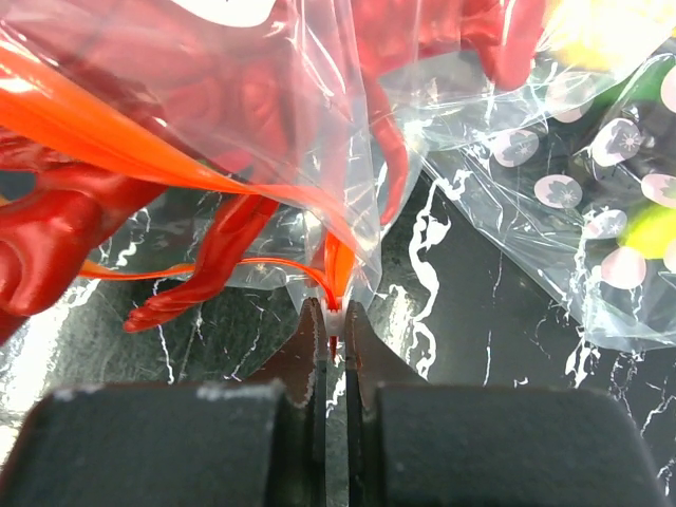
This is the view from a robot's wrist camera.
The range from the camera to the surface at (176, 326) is 21.4 centimetres.
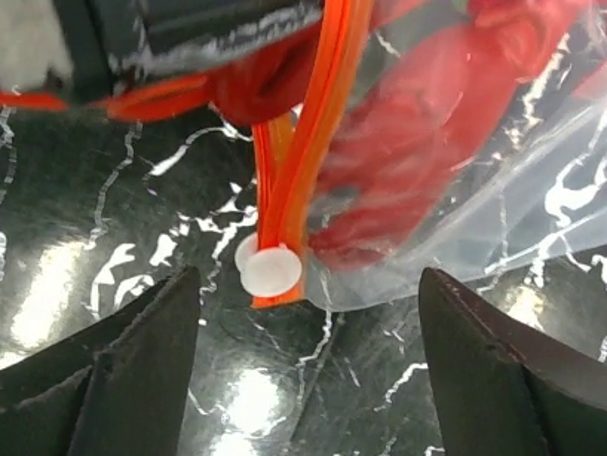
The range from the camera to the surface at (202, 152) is 25.9 centimetres.
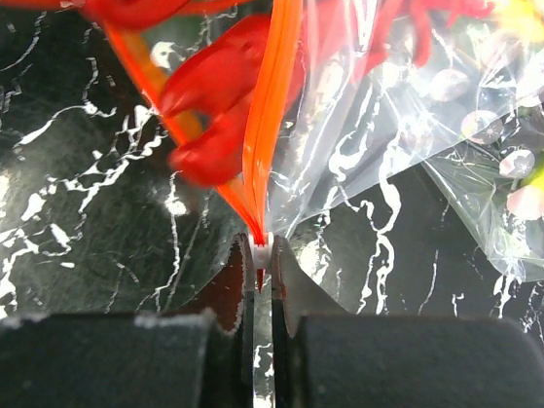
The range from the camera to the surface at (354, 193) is 26.5 centimetres.
